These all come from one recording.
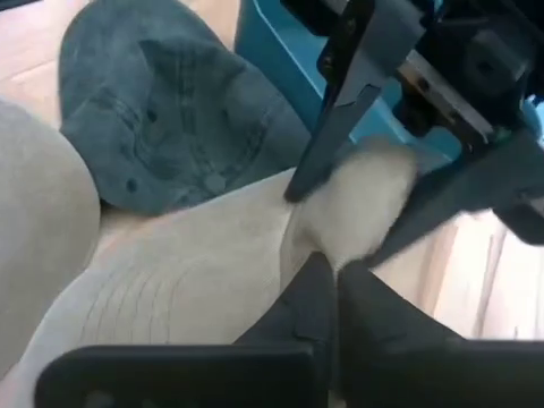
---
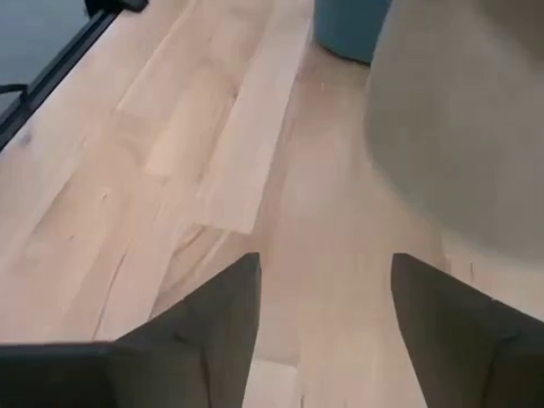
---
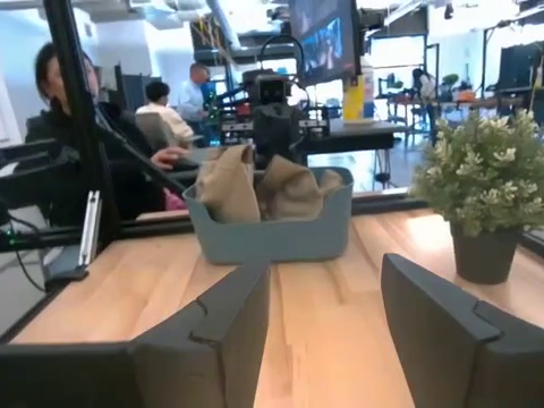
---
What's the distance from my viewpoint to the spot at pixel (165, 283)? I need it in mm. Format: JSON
{"estimate_mm": 564}
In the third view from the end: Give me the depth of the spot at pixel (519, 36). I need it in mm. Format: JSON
{"estimate_mm": 132}
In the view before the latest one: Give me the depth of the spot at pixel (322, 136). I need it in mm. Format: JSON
{"estimate_mm": 315}
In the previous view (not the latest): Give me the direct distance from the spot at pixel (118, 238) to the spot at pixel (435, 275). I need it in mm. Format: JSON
{"estimate_mm": 214}
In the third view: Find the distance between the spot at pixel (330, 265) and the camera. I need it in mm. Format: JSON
{"estimate_mm": 560}
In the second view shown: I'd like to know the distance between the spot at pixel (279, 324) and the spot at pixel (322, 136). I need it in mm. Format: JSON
{"estimate_mm": 165}
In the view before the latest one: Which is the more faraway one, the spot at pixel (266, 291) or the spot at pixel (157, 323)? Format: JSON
{"estimate": "spot at pixel (266, 291)"}
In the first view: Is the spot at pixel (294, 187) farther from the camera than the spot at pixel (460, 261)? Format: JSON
{"estimate": false}
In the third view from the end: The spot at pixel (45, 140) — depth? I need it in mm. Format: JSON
{"estimate_mm": 210}
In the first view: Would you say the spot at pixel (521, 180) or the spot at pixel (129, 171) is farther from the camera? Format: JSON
{"estimate": "spot at pixel (129, 171)"}
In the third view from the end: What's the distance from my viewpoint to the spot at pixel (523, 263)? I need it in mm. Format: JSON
{"estimate_mm": 386}
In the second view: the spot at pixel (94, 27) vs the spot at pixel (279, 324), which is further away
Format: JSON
{"estimate": "spot at pixel (94, 27)"}
